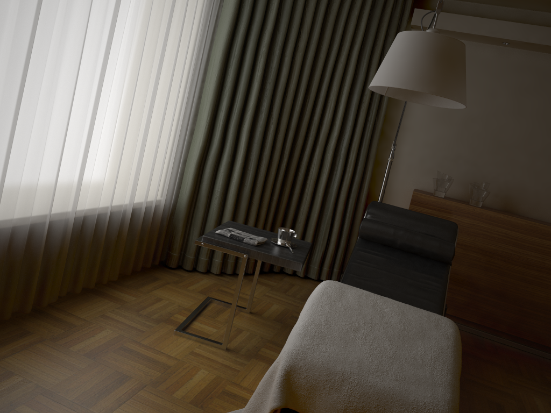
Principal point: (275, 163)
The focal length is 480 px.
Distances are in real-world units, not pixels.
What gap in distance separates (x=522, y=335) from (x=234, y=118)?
252 cm

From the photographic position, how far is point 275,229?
3.66m

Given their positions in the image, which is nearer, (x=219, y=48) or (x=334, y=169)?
(x=219, y=48)

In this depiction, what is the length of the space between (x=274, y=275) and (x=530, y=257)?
6.07 feet

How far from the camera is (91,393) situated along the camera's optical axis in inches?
70.1

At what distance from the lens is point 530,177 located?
12.2 feet

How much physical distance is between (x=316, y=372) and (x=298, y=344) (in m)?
0.12

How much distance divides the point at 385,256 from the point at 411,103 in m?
1.61

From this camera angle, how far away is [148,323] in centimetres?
244

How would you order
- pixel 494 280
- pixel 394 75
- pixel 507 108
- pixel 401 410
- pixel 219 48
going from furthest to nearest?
pixel 507 108 → pixel 494 280 → pixel 219 48 → pixel 394 75 → pixel 401 410

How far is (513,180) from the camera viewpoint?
375cm

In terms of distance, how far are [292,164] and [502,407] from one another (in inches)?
78.8

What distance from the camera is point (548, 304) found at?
3.29m

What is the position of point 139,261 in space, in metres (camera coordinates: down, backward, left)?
(0.62, -3.01, 0.86)

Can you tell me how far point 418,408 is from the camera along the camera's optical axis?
1.56 meters

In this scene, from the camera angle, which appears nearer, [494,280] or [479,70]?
[494,280]

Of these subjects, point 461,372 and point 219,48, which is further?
point 219,48

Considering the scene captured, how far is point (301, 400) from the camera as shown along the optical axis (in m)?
1.65

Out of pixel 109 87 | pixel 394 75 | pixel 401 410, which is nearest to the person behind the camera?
pixel 401 410

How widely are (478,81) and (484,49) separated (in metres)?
0.26

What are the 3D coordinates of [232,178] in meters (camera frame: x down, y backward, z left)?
(0.10, -3.35, 0.30)

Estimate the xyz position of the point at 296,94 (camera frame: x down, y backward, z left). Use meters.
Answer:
(-0.51, -3.52, -0.15)

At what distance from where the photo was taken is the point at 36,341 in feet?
6.69
